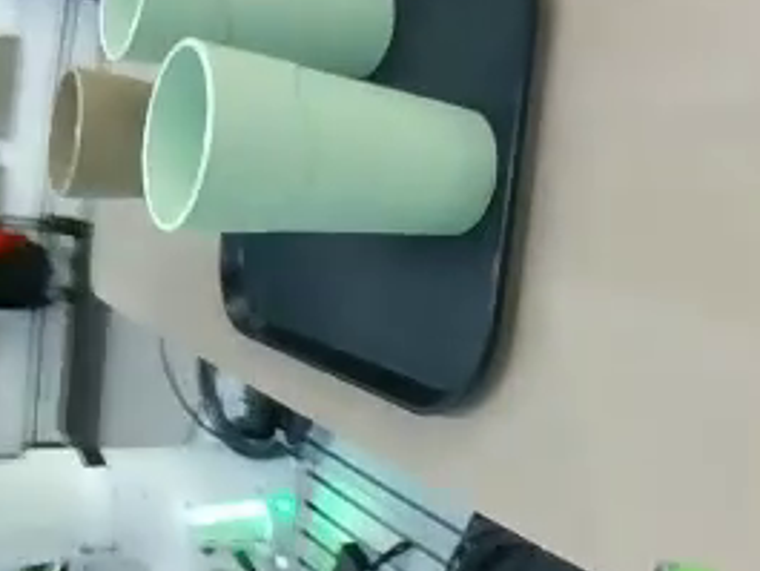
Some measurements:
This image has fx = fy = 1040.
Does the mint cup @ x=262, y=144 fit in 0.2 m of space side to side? Yes
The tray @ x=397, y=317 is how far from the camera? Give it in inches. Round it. I'd say 23 in.
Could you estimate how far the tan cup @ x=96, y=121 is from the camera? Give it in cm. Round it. 61 cm, roughly.
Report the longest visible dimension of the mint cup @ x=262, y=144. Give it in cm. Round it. About 17 cm.
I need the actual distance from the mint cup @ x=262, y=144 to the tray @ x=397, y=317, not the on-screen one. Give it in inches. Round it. Somewhere around 7 in.
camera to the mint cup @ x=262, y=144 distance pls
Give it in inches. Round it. It's 17 in away.
